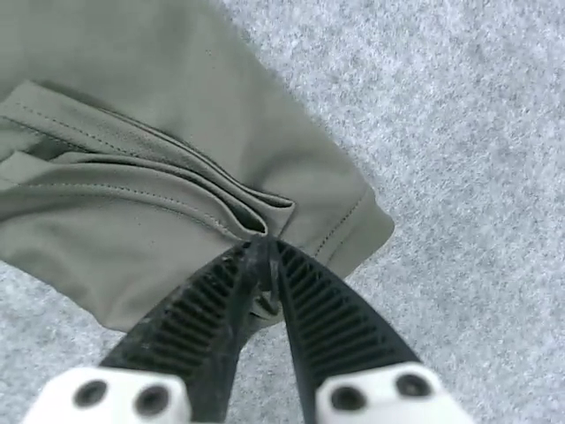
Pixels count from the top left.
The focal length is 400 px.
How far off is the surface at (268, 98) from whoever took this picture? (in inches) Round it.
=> approximately 7 in
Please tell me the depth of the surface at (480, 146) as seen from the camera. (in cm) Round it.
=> approximately 21 cm
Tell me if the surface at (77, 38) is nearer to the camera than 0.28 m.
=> yes
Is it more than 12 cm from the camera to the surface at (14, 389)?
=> yes
